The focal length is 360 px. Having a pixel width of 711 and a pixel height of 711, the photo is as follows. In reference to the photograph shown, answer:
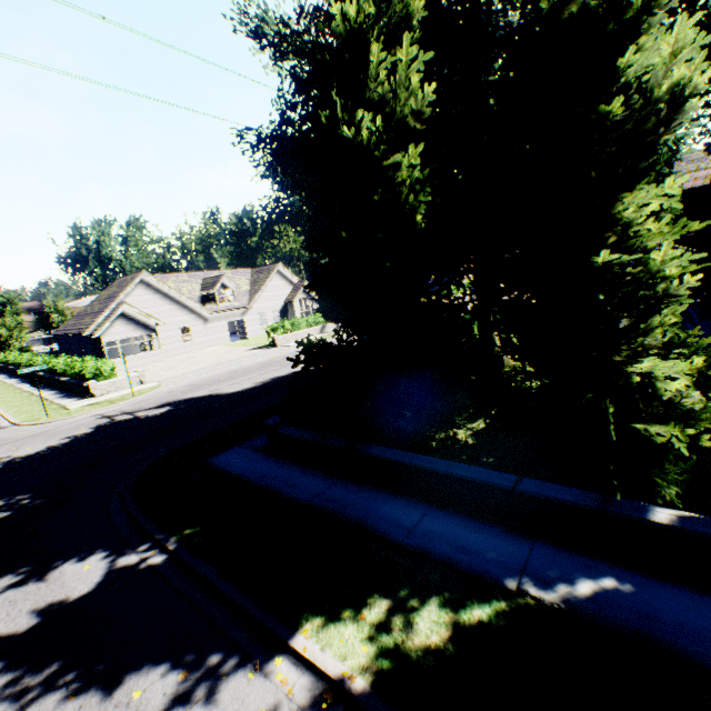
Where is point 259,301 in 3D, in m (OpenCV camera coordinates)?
(-10.85, -6.09, 40.16)

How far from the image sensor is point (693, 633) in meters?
3.90

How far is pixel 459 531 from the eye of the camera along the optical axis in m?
5.90

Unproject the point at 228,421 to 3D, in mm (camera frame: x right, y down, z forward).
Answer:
(-4713, 2449, 13172)

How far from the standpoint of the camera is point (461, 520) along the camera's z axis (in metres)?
6.15

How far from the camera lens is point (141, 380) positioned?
2162cm

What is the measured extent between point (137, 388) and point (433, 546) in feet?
67.5

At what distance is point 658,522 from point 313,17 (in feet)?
45.5

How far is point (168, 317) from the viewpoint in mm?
32500

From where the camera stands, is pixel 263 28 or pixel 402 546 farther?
pixel 263 28

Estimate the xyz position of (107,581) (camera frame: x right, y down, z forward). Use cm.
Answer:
(-422, 384, 604)

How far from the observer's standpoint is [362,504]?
696cm

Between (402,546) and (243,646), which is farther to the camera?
(402,546)

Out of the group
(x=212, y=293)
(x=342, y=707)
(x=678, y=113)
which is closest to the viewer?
(x=342, y=707)

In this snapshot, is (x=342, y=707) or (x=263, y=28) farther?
(x=263, y=28)

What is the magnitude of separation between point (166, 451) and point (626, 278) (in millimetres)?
12302

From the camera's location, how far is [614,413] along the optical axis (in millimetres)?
6141

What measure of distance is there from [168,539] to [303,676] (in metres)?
3.94

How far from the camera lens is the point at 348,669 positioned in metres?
4.02

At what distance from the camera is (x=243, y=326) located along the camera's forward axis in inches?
1485

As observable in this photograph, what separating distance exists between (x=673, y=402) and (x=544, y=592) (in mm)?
3016

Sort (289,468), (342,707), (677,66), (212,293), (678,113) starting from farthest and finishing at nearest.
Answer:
(212,293) → (289,468) → (678,113) → (677,66) → (342,707)

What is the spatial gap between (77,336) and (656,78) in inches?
1454
